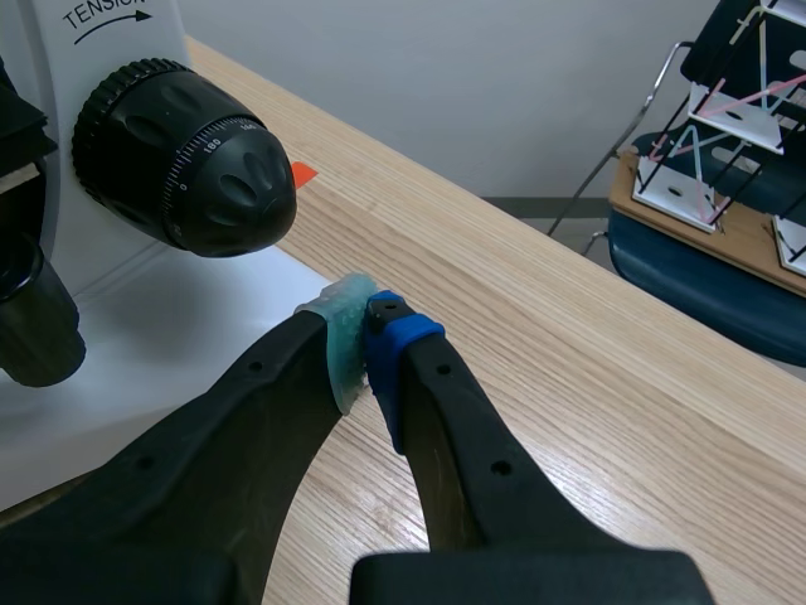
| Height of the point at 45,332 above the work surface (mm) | 111 |
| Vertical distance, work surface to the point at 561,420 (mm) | 0 |
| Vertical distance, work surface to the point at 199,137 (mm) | 146 |
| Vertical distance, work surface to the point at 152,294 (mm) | 63 |
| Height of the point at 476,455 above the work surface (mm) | 179 |
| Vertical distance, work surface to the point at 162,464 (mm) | 174 |
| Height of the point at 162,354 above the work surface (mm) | 56 |
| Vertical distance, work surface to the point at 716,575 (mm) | 0 |
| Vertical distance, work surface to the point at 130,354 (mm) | 59 |
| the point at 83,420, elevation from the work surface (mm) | 52 |
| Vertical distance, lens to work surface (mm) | 245 |
